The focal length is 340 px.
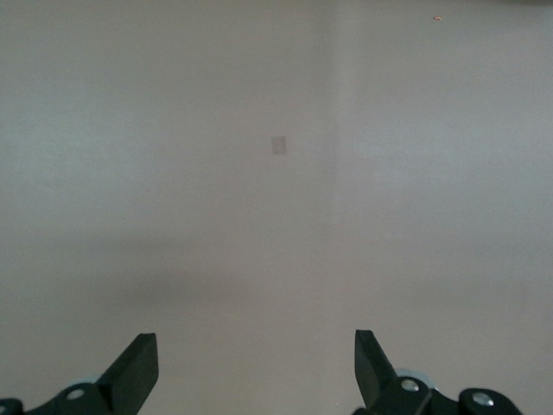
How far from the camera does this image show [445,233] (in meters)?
0.588

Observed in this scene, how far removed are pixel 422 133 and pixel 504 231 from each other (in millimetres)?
228

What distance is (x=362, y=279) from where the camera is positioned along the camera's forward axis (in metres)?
0.590

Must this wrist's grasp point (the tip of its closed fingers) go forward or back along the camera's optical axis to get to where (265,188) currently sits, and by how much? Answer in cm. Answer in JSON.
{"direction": "forward", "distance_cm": 41.2}

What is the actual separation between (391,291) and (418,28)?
454 millimetres

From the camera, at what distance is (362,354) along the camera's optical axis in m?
0.137

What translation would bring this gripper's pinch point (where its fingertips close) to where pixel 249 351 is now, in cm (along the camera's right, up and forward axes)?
(-4.3, -18.8, 43.1)

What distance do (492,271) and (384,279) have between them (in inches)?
7.71

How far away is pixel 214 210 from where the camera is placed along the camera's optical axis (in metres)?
0.577

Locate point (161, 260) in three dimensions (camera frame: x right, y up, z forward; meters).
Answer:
(-0.205, -0.086, 0.581)

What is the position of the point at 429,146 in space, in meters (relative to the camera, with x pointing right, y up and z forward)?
(0.261, 0.112, 0.577)

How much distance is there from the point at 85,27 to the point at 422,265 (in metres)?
0.704

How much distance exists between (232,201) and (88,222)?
0.250 metres

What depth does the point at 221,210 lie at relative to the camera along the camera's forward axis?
577 millimetres

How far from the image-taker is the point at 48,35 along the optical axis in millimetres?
551

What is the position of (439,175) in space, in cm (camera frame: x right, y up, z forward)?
(27.9, 6.3, 58.0)

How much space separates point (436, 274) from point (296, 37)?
0.477 metres

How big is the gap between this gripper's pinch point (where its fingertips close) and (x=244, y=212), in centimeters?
42.1

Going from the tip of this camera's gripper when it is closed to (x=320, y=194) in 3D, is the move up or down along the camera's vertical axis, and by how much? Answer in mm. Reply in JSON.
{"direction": "up", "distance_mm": 92}

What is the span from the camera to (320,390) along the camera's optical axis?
1.977 ft

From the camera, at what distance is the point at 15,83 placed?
55.5 centimetres

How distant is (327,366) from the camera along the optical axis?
0.600 m
